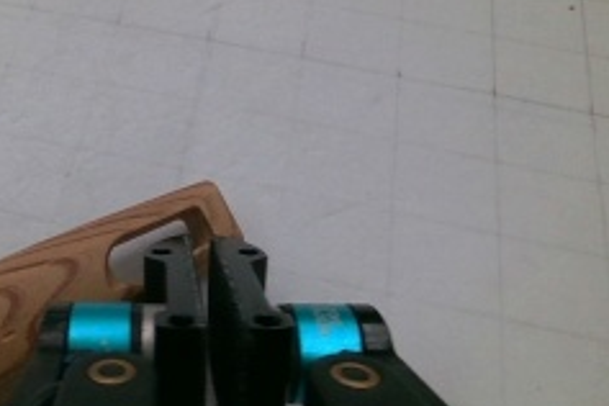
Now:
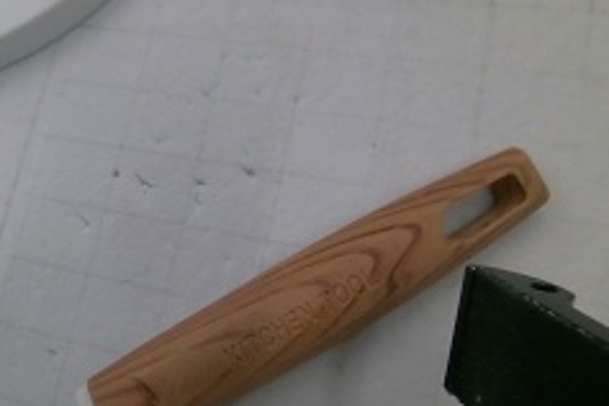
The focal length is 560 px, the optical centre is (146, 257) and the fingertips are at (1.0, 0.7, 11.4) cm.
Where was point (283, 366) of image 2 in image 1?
out of view
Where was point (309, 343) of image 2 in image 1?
out of view
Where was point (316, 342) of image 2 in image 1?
out of view
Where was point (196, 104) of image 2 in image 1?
out of view
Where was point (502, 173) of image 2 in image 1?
[185, 205]
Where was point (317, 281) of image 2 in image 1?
out of view
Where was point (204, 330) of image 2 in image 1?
out of view
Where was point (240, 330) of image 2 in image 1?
out of view
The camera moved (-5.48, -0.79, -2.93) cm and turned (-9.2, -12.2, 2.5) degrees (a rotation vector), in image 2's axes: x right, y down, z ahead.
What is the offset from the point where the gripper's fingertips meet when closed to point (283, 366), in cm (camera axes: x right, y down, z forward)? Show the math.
In image 1: out of view, so can't triangulate
Depth ≈ 13.0 cm
Right of the camera = (x − centre x) × depth ÷ focal length = (283 − 146) × 13.0 ÷ 560 = 3.2 cm
Down from the camera = (y − centre y) × depth ÷ focal length = (366 − 257) × 13.0 ÷ 560 = 2.5 cm
Offset = (right, down, depth) − fingertips = (3.2, 2.5, 13.0) − (1.0, 0.7, 11.4) = (2.2, 1.8, 1.6) cm
Would closing now pinch that exact spot? no
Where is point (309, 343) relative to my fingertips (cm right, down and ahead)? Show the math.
In image 1: out of view, so can't triangulate
Depth ≈ 12.9 cm
Right of the camera = (x − centre x) × depth ÷ focal length = (309 − 146) × 12.9 ÷ 560 = 3.8 cm
Down from the camera = (y − centre y) × depth ÷ focal length = (343 − 257) × 12.9 ÷ 560 = 2.0 cm
Offset = (right, down, depth) − fingertips = (3.8, 2.0, 12.9) − (1.0, 0.7, 11.4) = (2.8, 1.3, 1.5) cm
Would closing now pinch that exact spot? maybe
